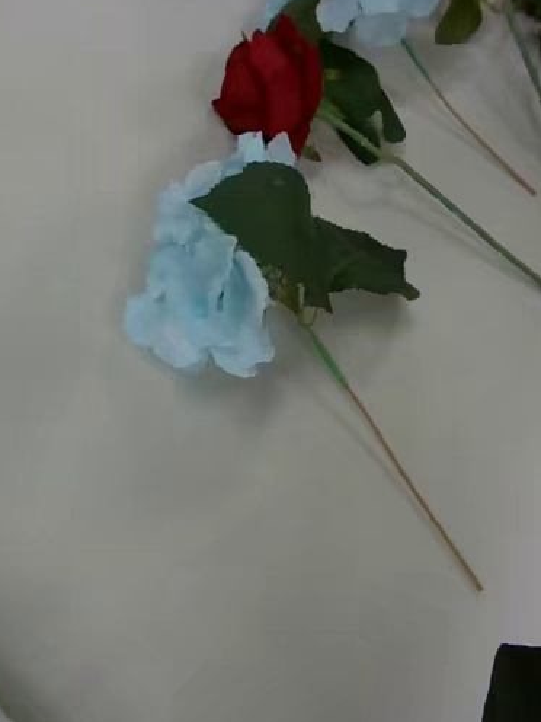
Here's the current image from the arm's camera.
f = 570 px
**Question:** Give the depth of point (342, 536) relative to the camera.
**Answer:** 34.5 cm.

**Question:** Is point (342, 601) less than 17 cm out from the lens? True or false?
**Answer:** False.

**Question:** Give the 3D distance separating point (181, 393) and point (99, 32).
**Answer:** 27.5 cm.

